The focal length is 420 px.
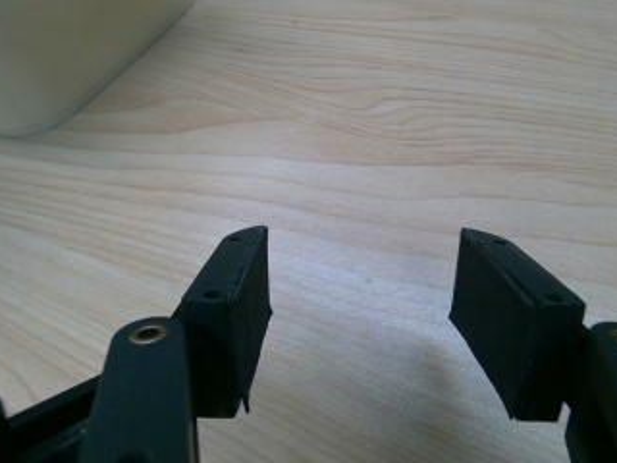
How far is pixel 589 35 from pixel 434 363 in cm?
18.0

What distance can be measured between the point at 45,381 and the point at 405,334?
0.364 ft

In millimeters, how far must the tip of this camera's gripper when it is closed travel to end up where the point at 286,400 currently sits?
45

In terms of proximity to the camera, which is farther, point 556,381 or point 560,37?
point 560,37

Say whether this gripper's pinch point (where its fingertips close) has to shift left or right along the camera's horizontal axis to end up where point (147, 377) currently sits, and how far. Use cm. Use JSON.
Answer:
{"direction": "left", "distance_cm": 3.6}

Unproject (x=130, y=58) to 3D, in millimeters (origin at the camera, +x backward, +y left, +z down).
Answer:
(-217, 91, -88)

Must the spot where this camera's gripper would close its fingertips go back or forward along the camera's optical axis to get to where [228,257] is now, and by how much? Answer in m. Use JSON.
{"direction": "back", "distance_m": 0.025}

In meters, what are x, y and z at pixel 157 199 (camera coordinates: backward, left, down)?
(-0.166, 0.059, -0.012)

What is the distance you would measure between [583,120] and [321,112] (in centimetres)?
10.8

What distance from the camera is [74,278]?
0.150m

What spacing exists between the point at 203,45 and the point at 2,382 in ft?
0.569

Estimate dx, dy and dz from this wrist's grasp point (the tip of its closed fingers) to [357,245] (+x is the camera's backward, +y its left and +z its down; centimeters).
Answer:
(-3.3, -0.3, -0.4)

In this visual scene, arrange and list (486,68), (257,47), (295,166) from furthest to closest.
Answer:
(257,47) → (486,68) → (295,166)

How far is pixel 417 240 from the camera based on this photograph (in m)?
0.143

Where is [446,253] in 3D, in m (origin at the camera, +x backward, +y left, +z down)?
(-0.139, -0.047, 0.007)

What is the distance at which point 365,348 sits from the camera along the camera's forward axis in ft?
0.410

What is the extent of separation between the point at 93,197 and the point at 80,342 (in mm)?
61

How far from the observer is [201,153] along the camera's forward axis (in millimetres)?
177

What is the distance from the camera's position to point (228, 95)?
196 mm

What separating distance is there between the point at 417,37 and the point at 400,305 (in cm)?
14.4

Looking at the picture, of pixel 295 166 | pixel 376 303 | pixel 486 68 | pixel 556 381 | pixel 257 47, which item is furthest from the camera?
pixel 257 47

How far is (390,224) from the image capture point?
148 millimetres

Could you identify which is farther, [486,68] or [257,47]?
[257,47]

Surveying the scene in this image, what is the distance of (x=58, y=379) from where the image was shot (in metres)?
0.130

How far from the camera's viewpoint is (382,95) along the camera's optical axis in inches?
7.29

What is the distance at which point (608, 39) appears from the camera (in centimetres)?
19.0
